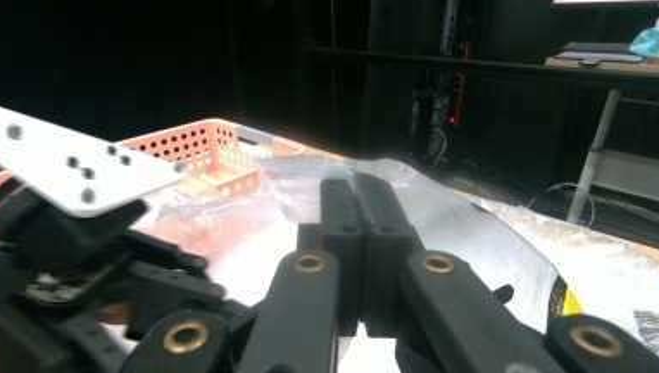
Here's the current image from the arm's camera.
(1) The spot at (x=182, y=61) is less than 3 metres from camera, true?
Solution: yes
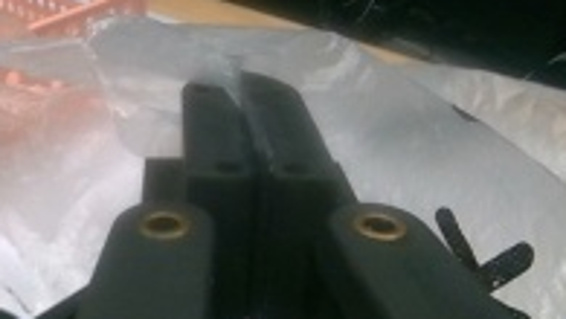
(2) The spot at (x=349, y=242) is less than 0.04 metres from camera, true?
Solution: no
